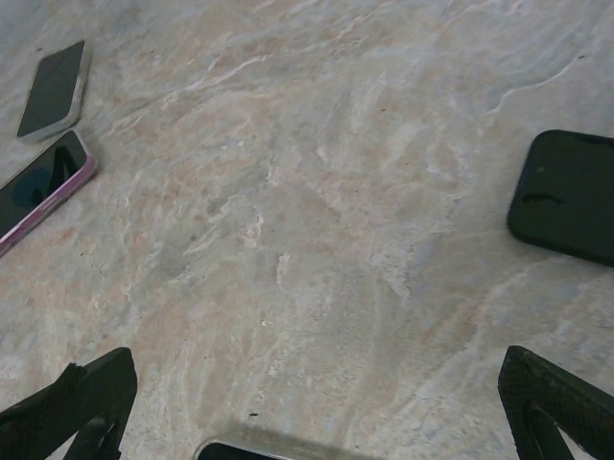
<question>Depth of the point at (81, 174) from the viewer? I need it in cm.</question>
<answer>Roughly 34.0 centimeters.</answer>
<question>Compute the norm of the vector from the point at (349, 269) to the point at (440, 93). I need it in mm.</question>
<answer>Roughly 149 millimeters in a straight line.</answer>
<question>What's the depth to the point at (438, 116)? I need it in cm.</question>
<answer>That's 26.6 centimeters.</answer>
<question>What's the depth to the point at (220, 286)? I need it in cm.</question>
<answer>It's about 25.8 centimeters away.</answer>
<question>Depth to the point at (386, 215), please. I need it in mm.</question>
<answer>Looks like 244 millimeters.</answer>
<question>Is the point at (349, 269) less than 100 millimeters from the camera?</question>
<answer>No.</answer>
